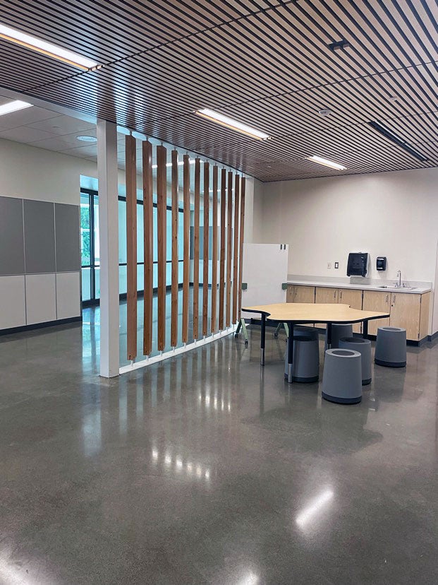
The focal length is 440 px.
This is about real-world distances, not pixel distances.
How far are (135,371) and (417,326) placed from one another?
15.5 feet

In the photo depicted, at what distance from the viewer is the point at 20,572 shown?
7.52 feet

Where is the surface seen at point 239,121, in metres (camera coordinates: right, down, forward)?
(0.24, -2.00, 5.13)

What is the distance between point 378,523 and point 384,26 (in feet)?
10.6

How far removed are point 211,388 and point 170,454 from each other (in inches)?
68.5

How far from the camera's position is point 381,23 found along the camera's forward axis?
2.94 metres

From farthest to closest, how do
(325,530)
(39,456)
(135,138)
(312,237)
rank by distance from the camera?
(312,237) > (135,138) > (39,456) > (325,530)

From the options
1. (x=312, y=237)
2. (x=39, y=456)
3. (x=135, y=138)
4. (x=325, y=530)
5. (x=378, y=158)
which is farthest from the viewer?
(x=312, y=237)

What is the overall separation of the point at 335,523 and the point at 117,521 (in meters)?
1.35

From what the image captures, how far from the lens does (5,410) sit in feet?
14.7

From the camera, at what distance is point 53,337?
783cm

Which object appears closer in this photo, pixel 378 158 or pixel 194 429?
pixel 194 429

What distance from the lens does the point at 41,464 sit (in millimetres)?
3418

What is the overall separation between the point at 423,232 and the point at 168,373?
5223mm

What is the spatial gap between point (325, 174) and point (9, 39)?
6498 millimetres

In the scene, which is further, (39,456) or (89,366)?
(89,366)

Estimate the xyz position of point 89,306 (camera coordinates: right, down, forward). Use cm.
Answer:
(-352, 39, 1192)

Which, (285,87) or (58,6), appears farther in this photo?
(285,87)

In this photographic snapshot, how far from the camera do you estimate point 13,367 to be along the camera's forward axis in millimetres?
6020

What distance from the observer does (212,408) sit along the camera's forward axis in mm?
4637

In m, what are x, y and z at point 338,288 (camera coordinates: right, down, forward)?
(2.22, -0.07, 8.15)

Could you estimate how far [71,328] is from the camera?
868 centimetres

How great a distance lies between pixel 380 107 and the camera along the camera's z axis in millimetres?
4605
